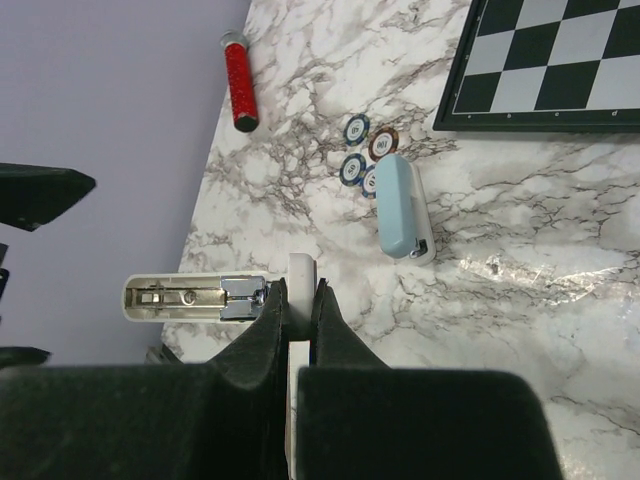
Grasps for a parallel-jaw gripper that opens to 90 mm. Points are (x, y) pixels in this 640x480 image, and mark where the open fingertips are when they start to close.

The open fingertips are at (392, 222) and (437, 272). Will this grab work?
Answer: No

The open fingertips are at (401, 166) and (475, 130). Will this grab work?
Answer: No

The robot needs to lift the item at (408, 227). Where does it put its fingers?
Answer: [[374, 214], [441, 193]]

